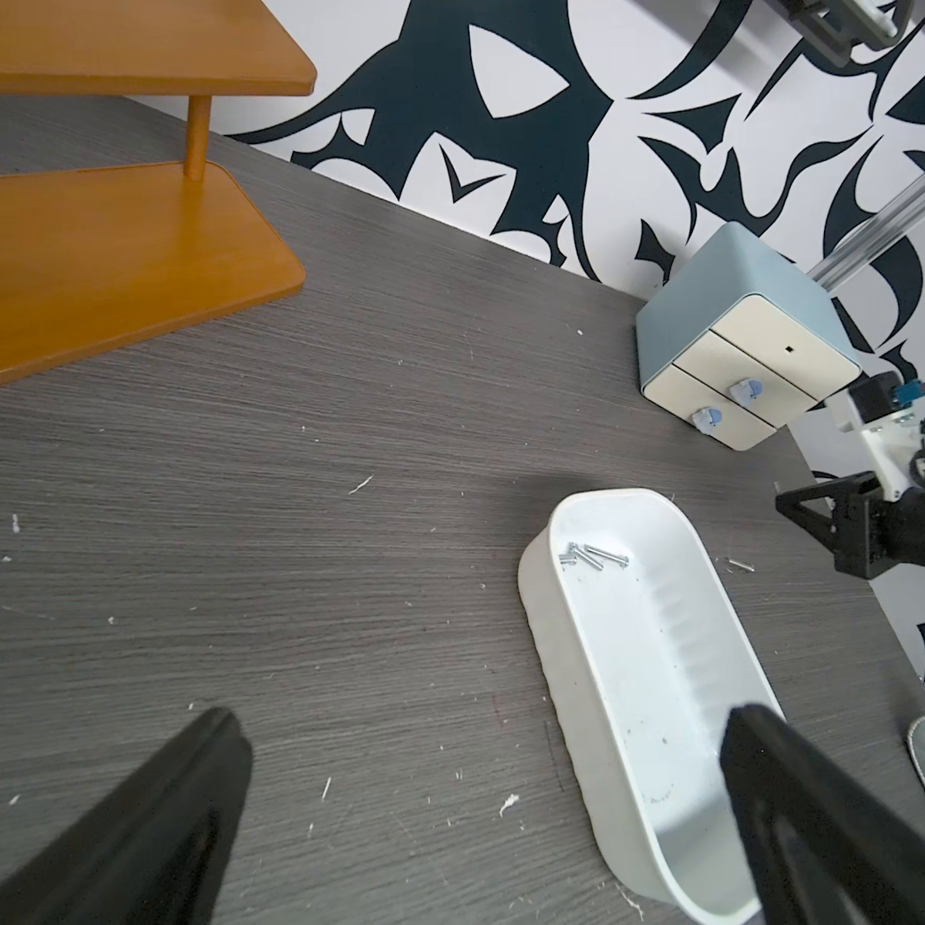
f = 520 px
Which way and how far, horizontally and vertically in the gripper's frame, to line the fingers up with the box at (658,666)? right by 15.2 cm and down by 25.4 cm
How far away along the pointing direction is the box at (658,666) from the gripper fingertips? approximately 24.0 cm
